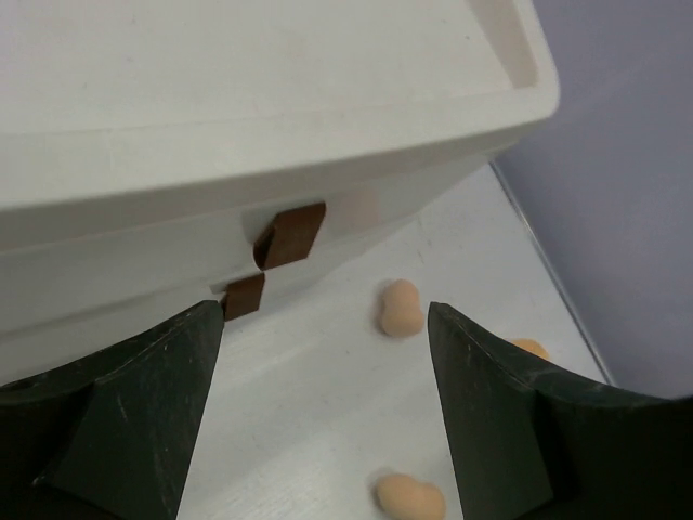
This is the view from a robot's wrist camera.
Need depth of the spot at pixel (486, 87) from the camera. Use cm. 18.9cm
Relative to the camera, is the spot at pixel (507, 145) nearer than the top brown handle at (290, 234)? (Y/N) N
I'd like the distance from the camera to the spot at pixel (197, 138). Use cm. 10.6cm
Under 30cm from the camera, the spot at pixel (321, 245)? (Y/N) Y
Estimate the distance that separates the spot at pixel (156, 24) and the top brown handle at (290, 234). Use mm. 78mm
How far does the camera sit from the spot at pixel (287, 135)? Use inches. 4.7in
